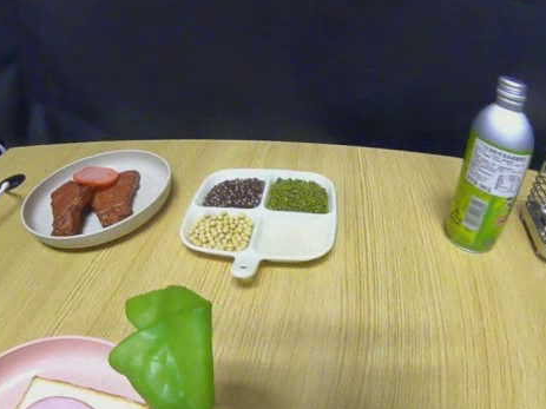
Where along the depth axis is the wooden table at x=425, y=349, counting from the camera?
0.277 m.
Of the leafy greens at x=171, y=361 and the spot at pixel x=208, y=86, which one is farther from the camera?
The spot at pixel x=208, y=86.
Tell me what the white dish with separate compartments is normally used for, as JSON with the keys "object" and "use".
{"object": "white divided dish", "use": "holding different foods apart from each other"}
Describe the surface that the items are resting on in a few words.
A light wood-grain tabletop
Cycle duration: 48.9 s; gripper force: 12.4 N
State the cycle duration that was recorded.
48.9 s
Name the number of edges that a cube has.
A cube has 12 edges.
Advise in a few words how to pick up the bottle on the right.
Grip its body gently, keep it upright
